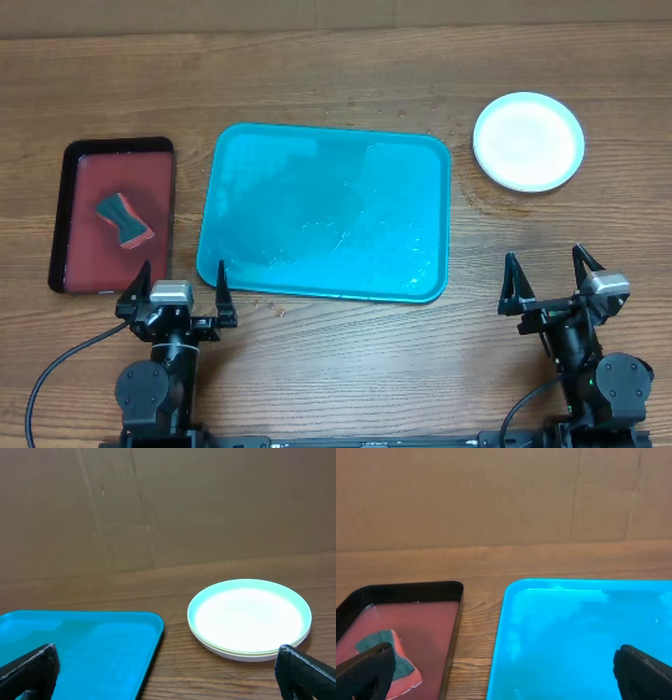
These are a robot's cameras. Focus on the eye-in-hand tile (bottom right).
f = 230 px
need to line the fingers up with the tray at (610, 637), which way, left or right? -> Right!
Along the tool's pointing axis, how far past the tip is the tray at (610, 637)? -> I'd say 17.3cm.
